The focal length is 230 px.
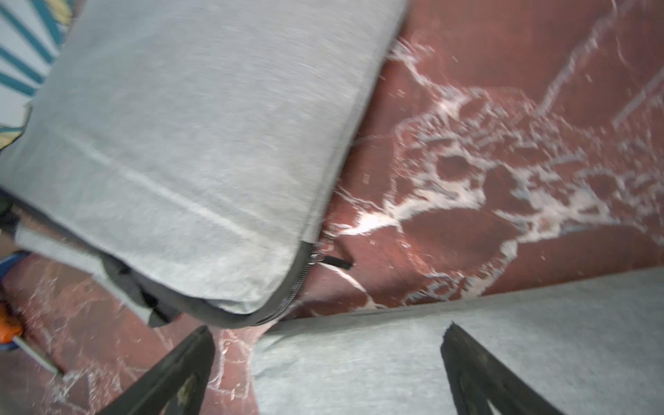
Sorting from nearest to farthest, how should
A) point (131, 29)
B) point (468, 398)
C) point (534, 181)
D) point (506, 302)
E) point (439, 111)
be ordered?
point (468, 398)
point (506, 302)
point (534, 181)
point (439, 111)
point (131, 29)

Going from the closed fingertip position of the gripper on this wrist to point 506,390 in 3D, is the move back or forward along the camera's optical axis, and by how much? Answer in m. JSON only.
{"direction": "back", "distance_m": 0.032}

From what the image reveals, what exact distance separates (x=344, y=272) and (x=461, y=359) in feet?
0.386

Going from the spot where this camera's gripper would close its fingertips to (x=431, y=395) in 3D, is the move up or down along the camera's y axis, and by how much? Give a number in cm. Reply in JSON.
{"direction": "down", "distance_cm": 5.3}

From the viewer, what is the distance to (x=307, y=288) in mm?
203

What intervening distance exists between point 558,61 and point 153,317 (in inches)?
16.10

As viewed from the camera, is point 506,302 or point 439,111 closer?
point 506,302

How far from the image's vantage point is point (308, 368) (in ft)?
0.516

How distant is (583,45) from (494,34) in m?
0.056

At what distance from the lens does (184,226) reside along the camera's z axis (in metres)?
0.187

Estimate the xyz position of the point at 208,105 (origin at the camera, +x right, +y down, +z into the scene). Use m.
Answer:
(-0.100, -0.078, 0.199)

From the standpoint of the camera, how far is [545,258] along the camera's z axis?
156mm

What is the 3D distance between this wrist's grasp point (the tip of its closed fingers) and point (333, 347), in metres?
0.071

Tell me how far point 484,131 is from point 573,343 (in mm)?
131

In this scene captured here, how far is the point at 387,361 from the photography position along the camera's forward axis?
0.476 ft

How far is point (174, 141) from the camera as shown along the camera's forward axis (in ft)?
0.660

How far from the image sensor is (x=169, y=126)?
20.5 cm

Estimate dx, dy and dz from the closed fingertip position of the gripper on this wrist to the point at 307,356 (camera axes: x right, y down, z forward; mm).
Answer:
(-13, 46, 64)

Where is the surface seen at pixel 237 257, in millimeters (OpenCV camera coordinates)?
(-68, 38, 178)

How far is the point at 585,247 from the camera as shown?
0.151 m

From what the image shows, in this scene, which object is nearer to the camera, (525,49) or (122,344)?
(525,49)

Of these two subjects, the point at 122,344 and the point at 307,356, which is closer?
the point at 307,356

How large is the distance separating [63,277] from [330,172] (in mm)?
387

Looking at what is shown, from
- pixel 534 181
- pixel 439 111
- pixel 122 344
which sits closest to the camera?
pixel 534 181

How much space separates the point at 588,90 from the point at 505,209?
0.093 meters

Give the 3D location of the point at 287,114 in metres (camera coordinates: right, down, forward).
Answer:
(-0.031, -0.067, 0.185)

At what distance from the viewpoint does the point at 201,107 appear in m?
0.200
